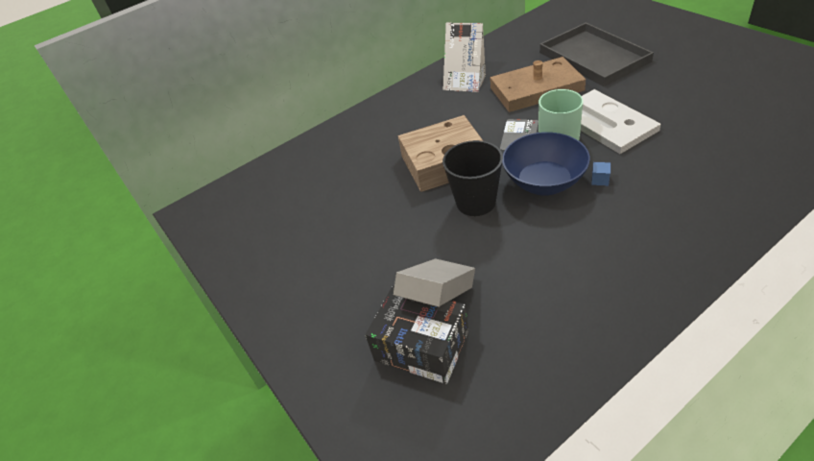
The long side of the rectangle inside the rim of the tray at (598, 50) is 16.8 centimeters.
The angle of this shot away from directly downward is 45 degrees.
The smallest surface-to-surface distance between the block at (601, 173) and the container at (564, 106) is 6.9 centimeters.
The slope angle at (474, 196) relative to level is 81 degrees.
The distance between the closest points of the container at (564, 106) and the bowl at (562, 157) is 1.0 centimeters.
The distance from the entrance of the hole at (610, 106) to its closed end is 0.4 centimeters.
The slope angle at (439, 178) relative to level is 90 degrees.
